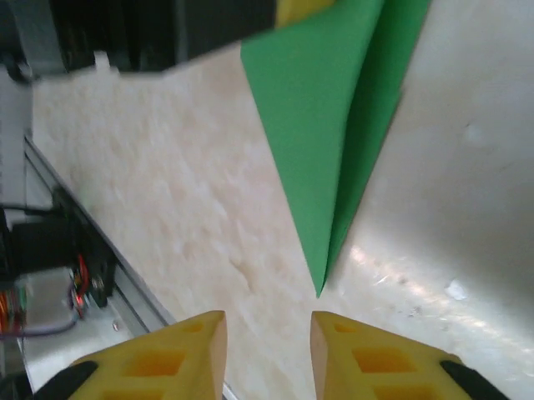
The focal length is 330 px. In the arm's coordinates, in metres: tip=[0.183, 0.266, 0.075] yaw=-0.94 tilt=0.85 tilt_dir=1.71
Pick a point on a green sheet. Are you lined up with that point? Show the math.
Green sheet: at (325, 75)
Going straight down, the gripper lands at: (377, 277)
Gap right in the picture ≈ -0.026 m
Gap up in the picture ≈ 0.088 m
Picture right, in the arm's axes = (cos(yaw), sin(yaw)) = (cos(-0.94), sin(-0.94)) = (0.590, -0.808)
Picture up, in the arm's axes = (-sin(yaw), cos(yaw)) = (0.808, 0.590)
Move = gap right × picture right + gap up × picture up = -0.026 × (0.590, -0.808) + 0.088 × (0.808, 0.590) = (0.056, 0.073) m
Target = tip + move = (0.183, 0.266) + (0.056, 0.073) = (0.239, 0.339) m
Length of the move = √(0.056² + 0.073²) = 0.092 m
Lined up (within 0.02 m)? 0.092 ≥ 0.02, so no
